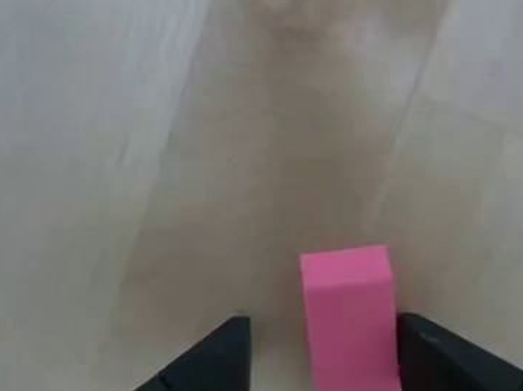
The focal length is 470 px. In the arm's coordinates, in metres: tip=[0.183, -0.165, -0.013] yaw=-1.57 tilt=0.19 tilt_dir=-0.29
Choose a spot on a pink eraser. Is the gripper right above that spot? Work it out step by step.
Pink eraser: pixel (351, 353)
Where the gripper would land: (321, 341)
Gap right in the picture ≈ 0.005 m
Gap up in the picture ≈ 0.002 m
Picture right, in the arm's axes = (cos(yaw), sin(yaw)) = (cos(-1.57), sin(-1.57)) = (0.001, -1.000)
Picture up, in the arm's axes = (-sin(yaw), cos(yaw)) = (1.000, 0.001)
Move = gap right × picture right + gap up × picture up = 0.005 × (0.001, -1.000) + 0.002 × (1.000, 0.001) = (0.002, -0.005) m
Goal = tip + move = (0.183, -0.165) + (0.002, -0.005) = (0.185, -0.170) m
Length of the move = √(0.002² + (-0.005)²) = 0.005 m
Lined up (within 0.02 m)? 0.005 < 0.02, so yes
